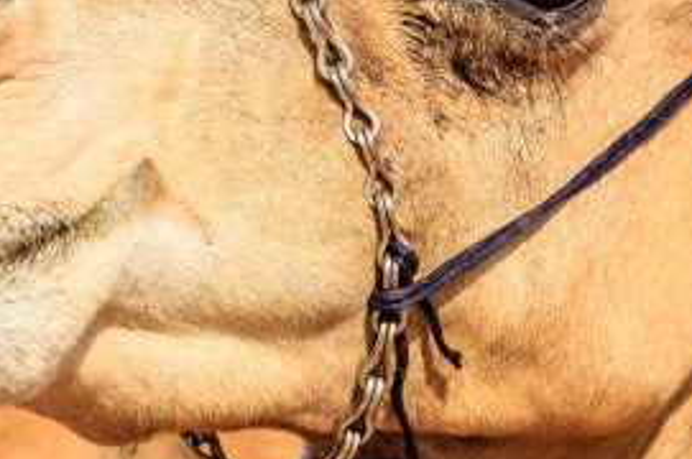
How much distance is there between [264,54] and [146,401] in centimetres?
44

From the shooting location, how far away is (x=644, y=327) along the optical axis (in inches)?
86.0

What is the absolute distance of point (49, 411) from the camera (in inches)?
74.7

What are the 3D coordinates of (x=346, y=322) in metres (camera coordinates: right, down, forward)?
(0.00, 0.11, 2.00)

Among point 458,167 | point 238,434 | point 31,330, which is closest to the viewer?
point 31,330

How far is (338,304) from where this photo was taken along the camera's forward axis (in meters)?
1.99

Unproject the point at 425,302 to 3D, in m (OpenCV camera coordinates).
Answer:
(0.10, 0.09, 2.04)

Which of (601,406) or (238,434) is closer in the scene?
(601,406)

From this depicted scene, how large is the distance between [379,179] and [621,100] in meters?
0.41

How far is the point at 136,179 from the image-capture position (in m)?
1.84

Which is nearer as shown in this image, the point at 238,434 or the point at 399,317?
the point at 399,317

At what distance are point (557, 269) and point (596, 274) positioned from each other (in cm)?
6

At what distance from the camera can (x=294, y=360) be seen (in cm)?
198

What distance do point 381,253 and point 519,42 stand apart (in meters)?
0.35

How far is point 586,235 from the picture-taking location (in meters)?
2.14

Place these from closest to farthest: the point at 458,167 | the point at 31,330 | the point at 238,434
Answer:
the point at 31,330
the point at 458,167
the point at 238,434

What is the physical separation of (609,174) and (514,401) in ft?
1.07

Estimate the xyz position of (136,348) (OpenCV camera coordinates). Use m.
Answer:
(-0.24, 0.14, 1.88)

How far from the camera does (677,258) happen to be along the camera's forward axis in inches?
87.2

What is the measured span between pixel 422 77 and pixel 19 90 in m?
0.55

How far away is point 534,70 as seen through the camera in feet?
6.98

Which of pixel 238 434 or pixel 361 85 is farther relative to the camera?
pixel 238 434

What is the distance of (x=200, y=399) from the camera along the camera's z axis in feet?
6.33
